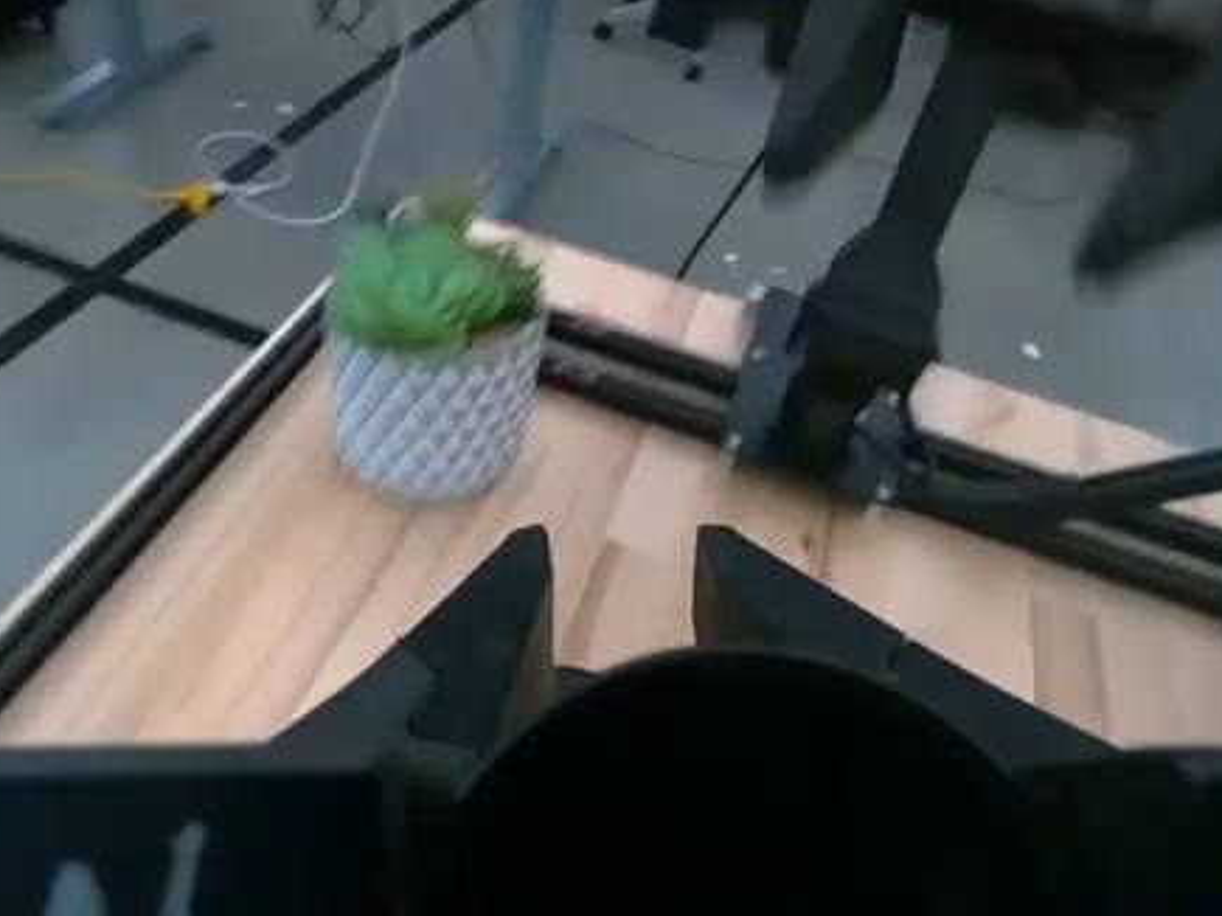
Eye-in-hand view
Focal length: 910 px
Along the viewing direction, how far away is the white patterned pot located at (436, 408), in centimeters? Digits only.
52.9
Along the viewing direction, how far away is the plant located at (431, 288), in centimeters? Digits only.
50.2
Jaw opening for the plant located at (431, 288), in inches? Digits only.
4.6
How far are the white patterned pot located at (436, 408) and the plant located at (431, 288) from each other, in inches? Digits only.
2.8
